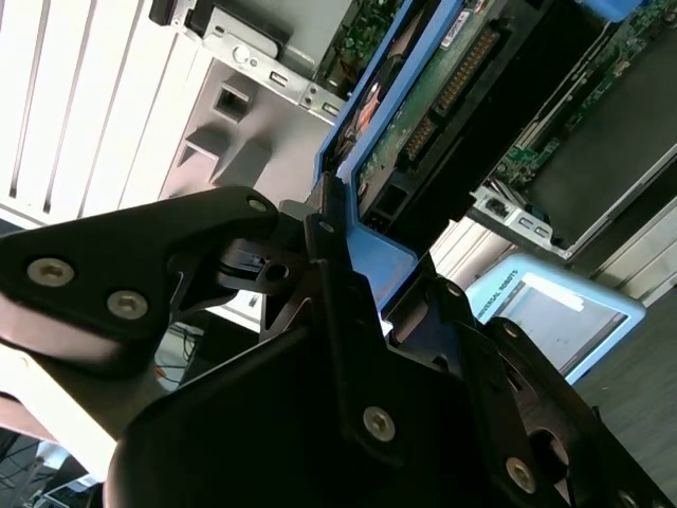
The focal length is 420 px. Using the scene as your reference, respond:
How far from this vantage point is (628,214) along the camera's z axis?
0.988 ft

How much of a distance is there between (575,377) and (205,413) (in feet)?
2.15

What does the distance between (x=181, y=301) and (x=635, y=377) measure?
2203 mm

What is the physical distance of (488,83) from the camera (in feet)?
0.38

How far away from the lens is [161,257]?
0.08 meters

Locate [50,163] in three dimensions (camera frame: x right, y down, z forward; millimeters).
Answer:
(-332, -102, 479)

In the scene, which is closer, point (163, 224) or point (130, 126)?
point (163, 224)

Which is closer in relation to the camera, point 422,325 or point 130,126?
point 422,325

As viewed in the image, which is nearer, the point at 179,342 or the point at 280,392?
the point at 280,392

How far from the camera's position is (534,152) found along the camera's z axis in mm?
435

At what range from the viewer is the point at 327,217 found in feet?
0.39

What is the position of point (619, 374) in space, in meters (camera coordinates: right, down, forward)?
(1.210, 0.526, 1.778)

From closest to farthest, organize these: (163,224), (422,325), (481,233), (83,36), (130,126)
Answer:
(163,224) < (422,325) < (83,36) < (130,126) < (481,233)

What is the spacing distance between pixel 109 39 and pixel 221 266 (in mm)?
421

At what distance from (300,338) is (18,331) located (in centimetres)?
4.6

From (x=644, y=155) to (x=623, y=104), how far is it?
0.09m

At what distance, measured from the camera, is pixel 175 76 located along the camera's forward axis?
16.74 inches

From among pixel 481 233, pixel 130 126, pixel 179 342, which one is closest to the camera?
pixel 130 126

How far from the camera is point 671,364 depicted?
174.5cm

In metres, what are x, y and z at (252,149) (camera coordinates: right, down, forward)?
(-0.089, -0.107, 0.440)

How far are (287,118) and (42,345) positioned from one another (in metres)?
0.40

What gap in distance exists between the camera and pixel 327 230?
0.12 m

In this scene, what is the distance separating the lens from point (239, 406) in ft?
0.21
